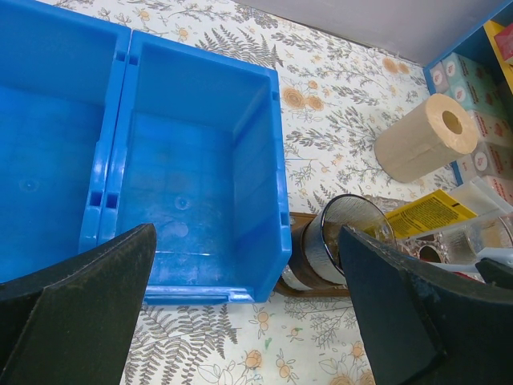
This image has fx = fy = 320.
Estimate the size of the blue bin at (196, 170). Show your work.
Actual span ~ 24.2 cm
Edge pixels: (183, 302), (226, 58)
Apparent span = sqrt((226 - 183)**2 + (302 - 58)**2) = 248 px
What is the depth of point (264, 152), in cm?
32.3
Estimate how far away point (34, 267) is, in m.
0.284
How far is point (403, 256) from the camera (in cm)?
10.2
